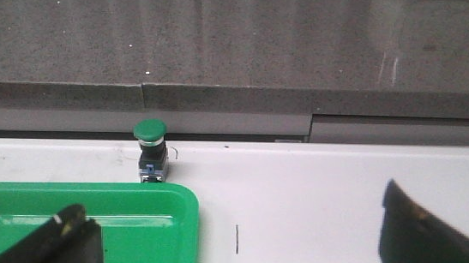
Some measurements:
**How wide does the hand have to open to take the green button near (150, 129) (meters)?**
About 0.036 meters

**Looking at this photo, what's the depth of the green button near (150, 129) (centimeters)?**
About 48.8 centimeters

